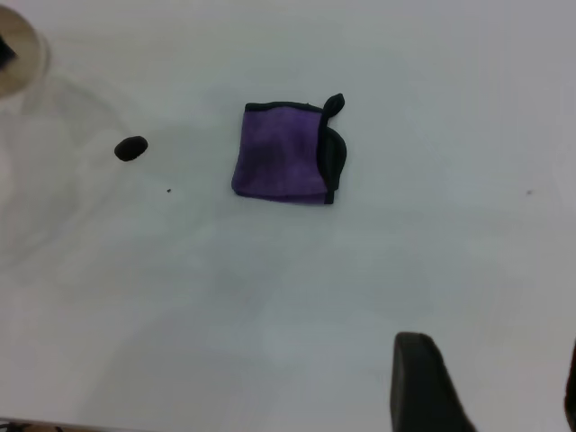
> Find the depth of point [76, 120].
Point [76, 120] sits about 64.1 centimetres away.
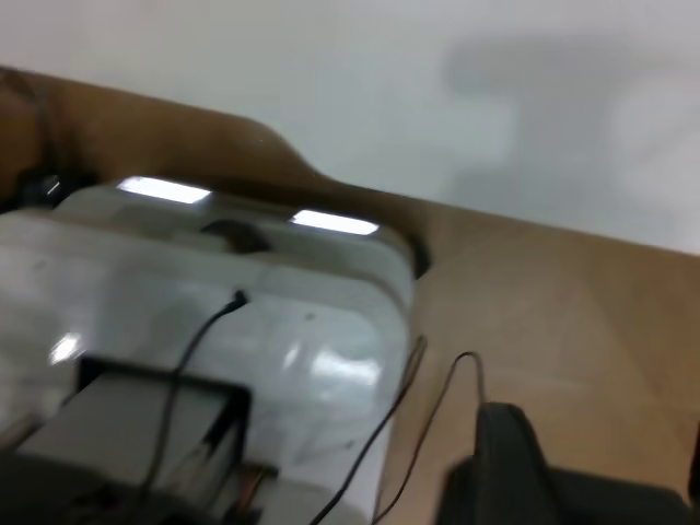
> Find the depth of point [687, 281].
Point [687, 281] sits about 103.1 centimetres away.
